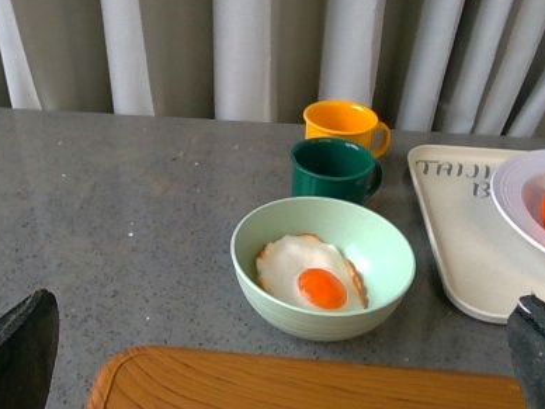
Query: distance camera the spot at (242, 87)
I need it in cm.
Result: Its depth is about 66.8 centimetres.
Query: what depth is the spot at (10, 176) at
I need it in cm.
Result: The camera is 56.2 centimetres from the spot at (10, 176).
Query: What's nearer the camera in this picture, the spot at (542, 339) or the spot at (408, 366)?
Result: The spot at (542, 339) is the nearer one.
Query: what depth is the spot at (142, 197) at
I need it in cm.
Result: It's roughly 54.1 centimetres from the lens.
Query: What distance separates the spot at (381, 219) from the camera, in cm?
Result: The depth is 43.6 centimetres.
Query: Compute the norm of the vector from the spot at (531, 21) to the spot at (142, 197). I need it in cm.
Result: 44.8 centimetres or so.
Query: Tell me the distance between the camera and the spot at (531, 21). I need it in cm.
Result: It's 61.0 centimetres away.
